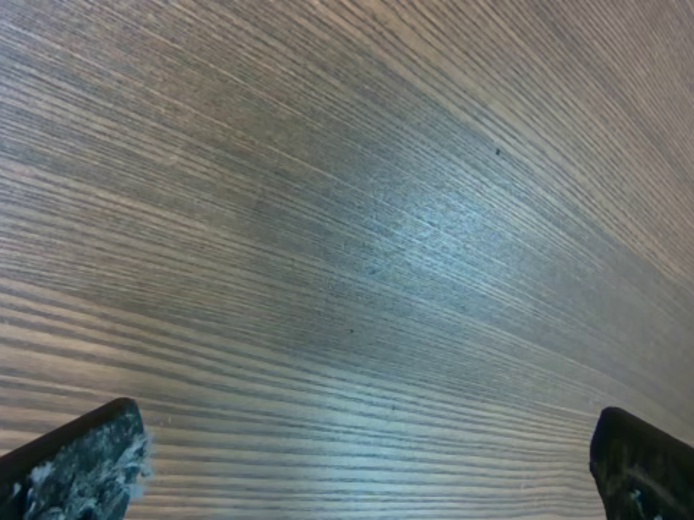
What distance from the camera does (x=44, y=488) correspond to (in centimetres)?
7.0

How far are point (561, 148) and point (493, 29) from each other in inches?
2.87

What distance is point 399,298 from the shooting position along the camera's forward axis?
220 mm

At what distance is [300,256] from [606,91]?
0.17 meters

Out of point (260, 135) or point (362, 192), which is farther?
point (362, 192)

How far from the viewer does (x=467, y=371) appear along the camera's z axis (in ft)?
0.87

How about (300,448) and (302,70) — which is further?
(300,448)

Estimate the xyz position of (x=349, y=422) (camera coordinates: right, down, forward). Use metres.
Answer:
(0.001, 0.083, 0.239)

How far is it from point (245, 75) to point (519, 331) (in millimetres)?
205

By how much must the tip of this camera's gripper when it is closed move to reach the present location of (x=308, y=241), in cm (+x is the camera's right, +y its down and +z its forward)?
(-1.9, -4.1, 9.2)

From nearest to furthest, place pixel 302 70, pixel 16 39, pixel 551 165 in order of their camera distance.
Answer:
1. pixel 16 39
2. pixel 302 70
3. pixel 551 165

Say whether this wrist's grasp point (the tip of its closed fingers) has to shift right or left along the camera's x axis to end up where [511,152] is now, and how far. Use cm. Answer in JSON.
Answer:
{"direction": "right", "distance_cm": 7.1}

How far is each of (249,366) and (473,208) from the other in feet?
0.40

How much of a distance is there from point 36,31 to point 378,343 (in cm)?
17.0

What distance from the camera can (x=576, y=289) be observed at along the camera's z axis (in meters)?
0.28

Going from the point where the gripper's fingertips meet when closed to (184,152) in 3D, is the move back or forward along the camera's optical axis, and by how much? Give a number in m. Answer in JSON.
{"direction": "forward", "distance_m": 0.060}

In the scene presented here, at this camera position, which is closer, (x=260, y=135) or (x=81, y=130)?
(x=81, y=130)

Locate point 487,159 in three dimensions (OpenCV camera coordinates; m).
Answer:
(0.064, -0.045, 0.209)

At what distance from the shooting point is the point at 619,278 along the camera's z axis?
0.29 metres

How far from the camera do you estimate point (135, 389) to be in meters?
0.18

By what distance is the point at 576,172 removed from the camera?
237mm

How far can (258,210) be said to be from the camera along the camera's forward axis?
17.3 centimetres

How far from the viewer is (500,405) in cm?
29.3

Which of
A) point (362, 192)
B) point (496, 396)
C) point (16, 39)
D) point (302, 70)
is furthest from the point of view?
point (496, 396)

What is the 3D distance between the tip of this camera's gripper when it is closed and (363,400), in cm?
14.7

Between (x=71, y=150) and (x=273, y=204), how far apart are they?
6.5cm

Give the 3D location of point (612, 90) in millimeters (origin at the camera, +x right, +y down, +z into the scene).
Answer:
(131, -84, 224)
